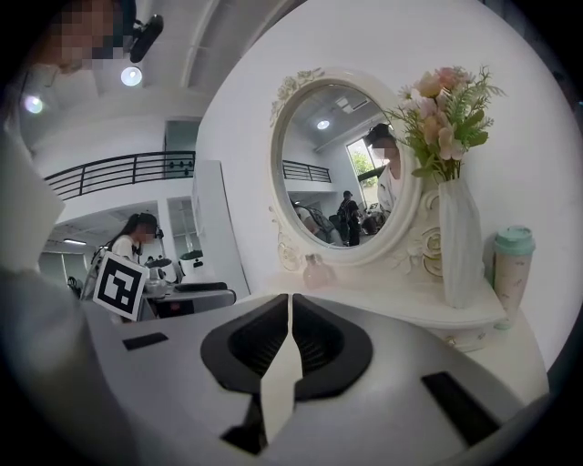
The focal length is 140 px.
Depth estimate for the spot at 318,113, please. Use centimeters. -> 38.2
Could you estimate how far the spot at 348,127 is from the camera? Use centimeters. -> 32.9
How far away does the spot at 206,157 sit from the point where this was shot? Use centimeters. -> 172.0
